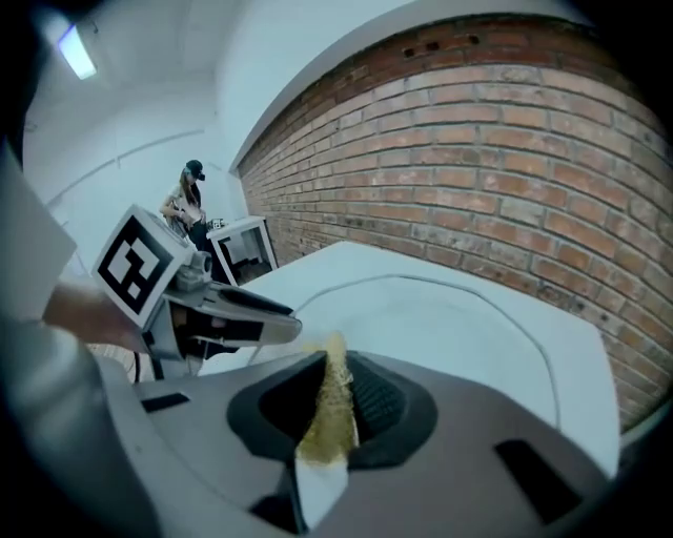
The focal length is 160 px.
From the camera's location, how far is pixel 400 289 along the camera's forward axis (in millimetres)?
311

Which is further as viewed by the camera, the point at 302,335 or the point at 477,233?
the point at 477,233

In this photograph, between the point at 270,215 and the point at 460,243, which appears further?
the point at 270,215

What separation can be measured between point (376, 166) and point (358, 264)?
0.357 metres

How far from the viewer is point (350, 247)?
0.524 metres

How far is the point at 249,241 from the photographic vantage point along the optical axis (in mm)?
2082

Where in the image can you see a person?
(189, 201)

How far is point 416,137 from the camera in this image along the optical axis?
0.344 metres

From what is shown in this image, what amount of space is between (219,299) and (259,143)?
58.39 inches

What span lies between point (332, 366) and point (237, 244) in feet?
8.168

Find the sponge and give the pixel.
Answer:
(329,421)

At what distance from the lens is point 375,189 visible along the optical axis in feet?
1.718

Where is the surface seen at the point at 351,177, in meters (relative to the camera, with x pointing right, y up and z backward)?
(0.055, 0.377, -0.573)

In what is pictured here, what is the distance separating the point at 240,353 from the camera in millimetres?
209

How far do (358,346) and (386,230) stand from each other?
1.527ft

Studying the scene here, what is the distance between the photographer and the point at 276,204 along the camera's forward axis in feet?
3.866

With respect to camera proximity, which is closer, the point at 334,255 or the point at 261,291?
the point at 261,291

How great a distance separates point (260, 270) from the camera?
2.047 m

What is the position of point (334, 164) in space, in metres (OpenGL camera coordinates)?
(-0.013, 0.462, -0.604)
